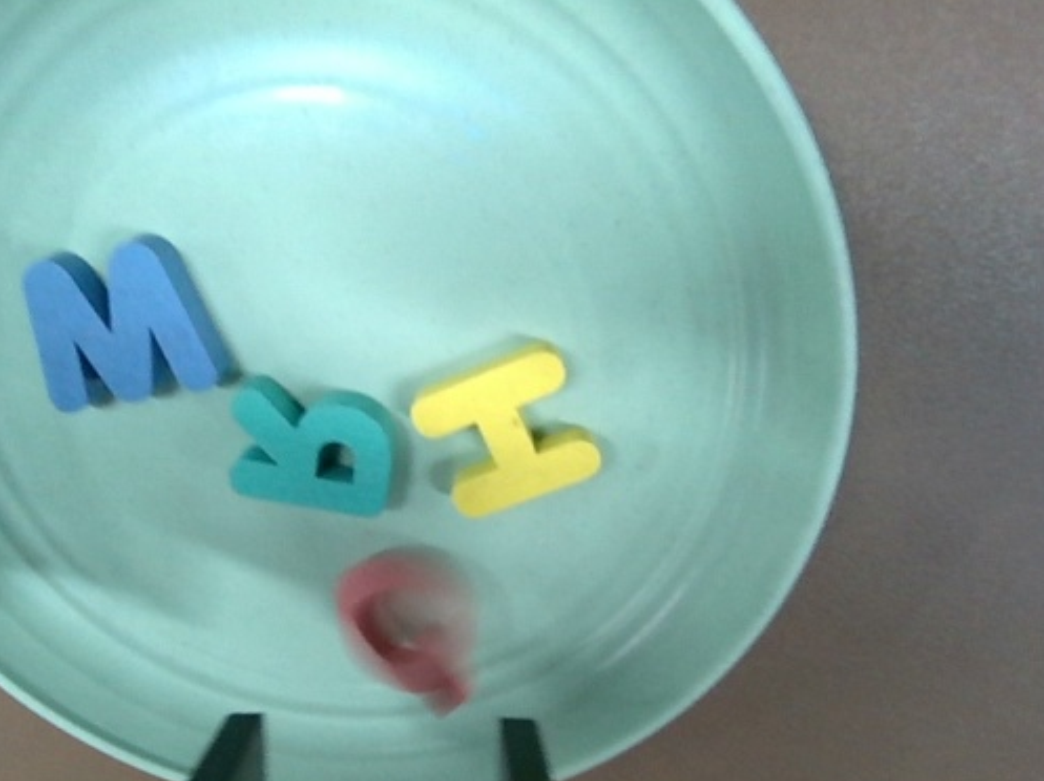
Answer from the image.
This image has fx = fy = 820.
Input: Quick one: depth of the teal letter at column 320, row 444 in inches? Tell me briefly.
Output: The teal letter at column 320, row 444 has a depth from the camera of 6.7 inches.
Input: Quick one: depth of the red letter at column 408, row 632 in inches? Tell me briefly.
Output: The red letter at column 408, row 632 has a depth from the camera of 7.8 inches.
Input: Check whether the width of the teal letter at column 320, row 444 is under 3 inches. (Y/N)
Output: Y
